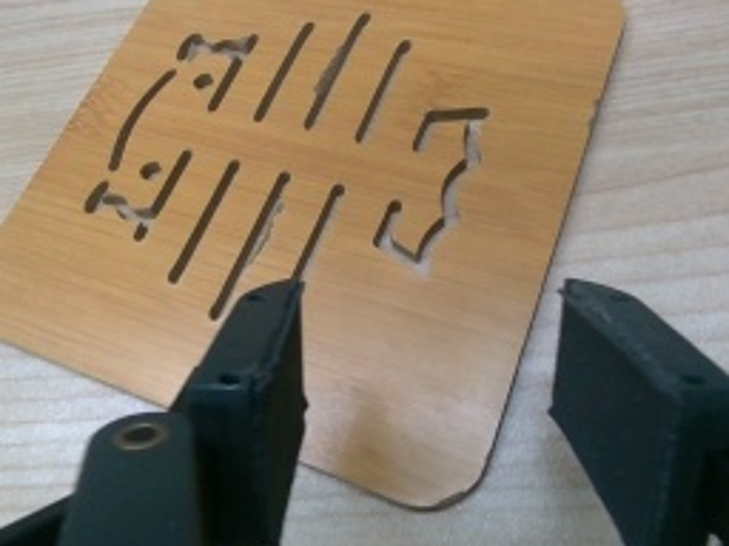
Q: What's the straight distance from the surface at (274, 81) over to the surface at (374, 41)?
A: 3.0 cm.
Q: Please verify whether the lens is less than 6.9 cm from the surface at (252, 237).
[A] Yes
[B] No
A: B
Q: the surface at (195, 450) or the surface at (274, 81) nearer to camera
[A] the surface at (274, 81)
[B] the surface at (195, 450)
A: B
